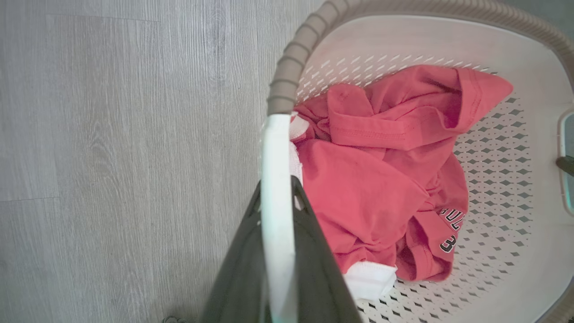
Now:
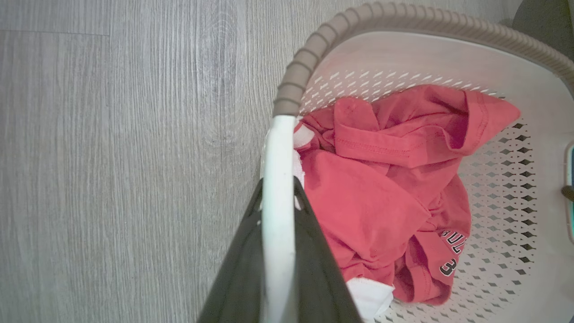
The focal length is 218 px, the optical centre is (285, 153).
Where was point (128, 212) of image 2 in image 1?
[173, 110]
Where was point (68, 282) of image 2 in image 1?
[146, 141]
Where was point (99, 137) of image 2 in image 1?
[158, 73]
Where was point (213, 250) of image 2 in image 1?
[214, 134]
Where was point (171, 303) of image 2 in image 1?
[194, 156]
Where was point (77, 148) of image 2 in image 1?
[148, 78]
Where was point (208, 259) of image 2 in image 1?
[212, 138]
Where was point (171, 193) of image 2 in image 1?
[193, 103]
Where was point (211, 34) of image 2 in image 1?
[211, 21]
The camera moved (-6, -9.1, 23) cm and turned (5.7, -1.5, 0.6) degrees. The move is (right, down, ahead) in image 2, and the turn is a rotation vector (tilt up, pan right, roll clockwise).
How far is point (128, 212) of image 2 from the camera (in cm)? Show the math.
In image 1: (173, 110)
Lens distortion: small
With the camera's turn undone = (173, 110) rotated by (-5.7, 1.5, -0.6) degrees = (181, 134)
Shift in y = 134 − 212 = -78 px
Pixels from centre = 134 − 153 = -19 px
Depth = (focal length × move down − pixels from centre × move ahead) ÷ shift = (218 × (-9.1) − (-19) × 23) ÷ (-78) = (-1983.8 − (-437)) ÷ (-78) = -1546.8 ÷ (-78) = 19.8 cm
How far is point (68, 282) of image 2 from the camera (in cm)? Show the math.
In image 1: (146, 141)
Lens distortion: too large to triangulate
Depth by eye ≈ 17.8 cm
